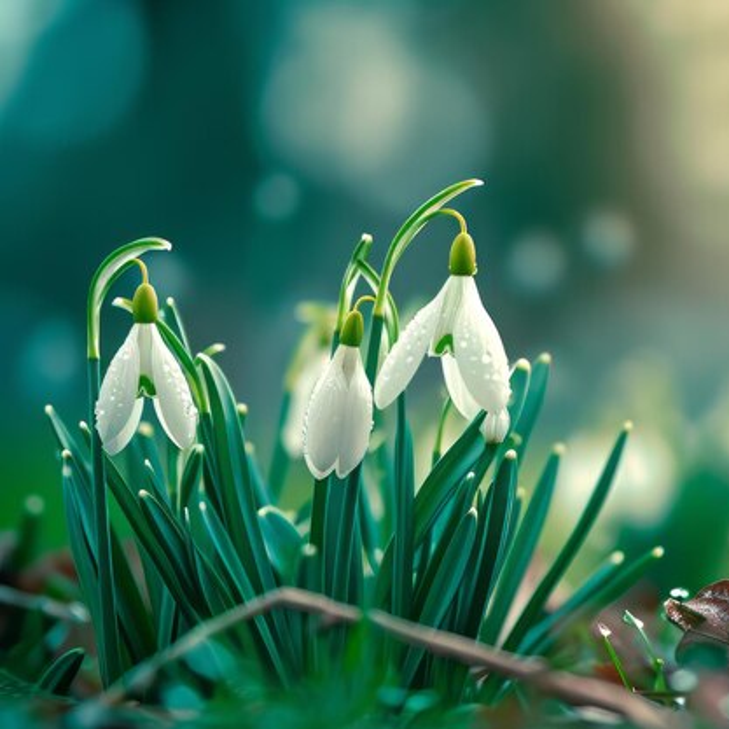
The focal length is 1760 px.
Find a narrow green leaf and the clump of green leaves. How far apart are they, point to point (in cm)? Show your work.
Narrow green leaf: at (569, 544), depth ≈ 43.9 cm
Clump of green leaves: at (320, 553), depth ≈ 41.3 cm
Gap across the image ≈ 5.9 cm
Depth gap = 43.9 - 41.3 = 2.6 cm
Straight-line distance = sqrt(gap across the image^2 + depth gap^2) = sqrt(5.9^2 + 2.6^2) = 6.4 cm
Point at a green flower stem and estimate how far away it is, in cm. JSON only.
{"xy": [98, 455], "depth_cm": 40.4}
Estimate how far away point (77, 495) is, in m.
0.422
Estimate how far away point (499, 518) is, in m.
0.419
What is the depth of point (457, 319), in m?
0.391
